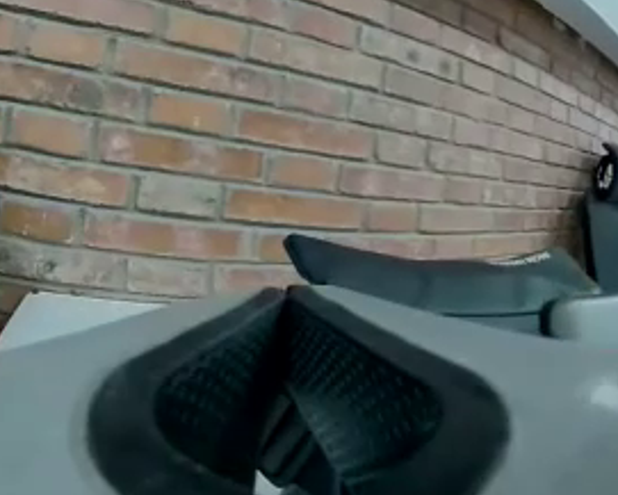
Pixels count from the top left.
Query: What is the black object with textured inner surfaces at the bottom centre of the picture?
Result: A pair of gripper fingers
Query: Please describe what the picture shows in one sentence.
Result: The picture shows black gripper fingers with textured inner pads above a pale, smooth surface, with a dark, curved-edged object behind them and a reddish-brown brick wall in the background.
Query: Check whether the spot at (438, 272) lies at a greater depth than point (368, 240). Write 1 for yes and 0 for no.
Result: 0
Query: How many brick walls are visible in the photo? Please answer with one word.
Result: One
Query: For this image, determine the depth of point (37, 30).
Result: 295 millimeters
